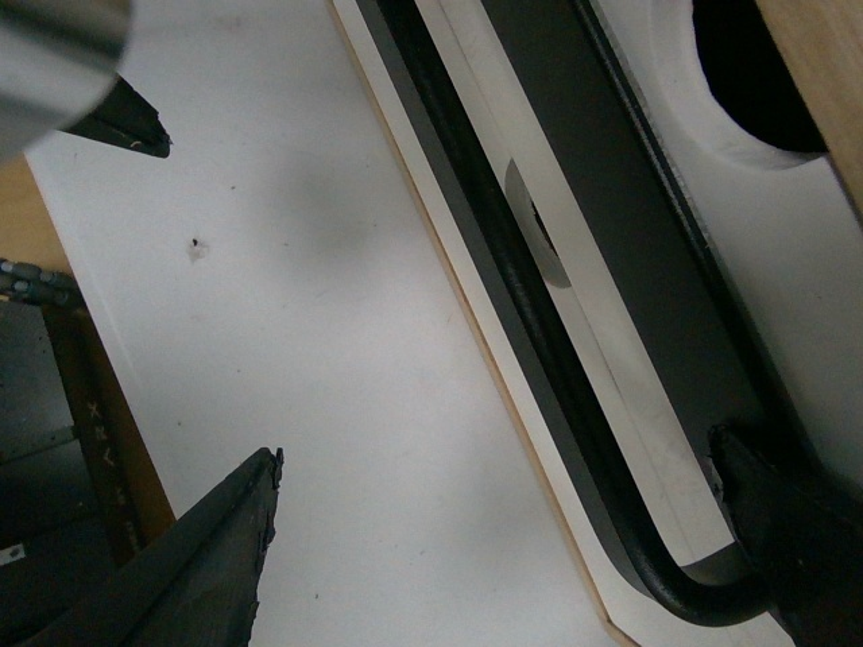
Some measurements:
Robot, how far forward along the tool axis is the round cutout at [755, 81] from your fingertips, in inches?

about 0.4 inches

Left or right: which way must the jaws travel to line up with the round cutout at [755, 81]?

right

